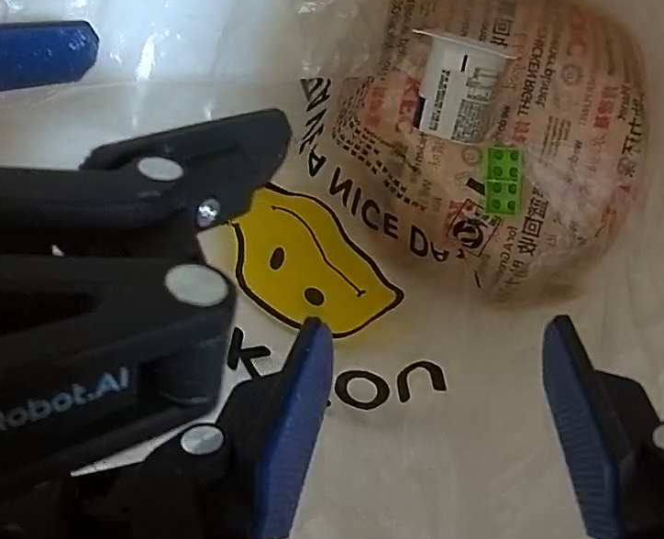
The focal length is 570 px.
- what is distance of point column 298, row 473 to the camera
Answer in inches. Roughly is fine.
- Point column 298, row 473 sits about 4 inches away.
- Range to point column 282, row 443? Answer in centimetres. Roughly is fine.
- Maybe 9 centimetres.
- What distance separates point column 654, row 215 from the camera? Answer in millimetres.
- I'd estimate 237 millimetres.
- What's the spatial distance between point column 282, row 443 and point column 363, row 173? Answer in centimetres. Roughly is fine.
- I'd say 28 centimetres.
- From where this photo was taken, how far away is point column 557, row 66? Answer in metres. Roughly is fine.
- Its depth is about 0.33 metres.
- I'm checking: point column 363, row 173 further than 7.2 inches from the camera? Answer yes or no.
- Yes.
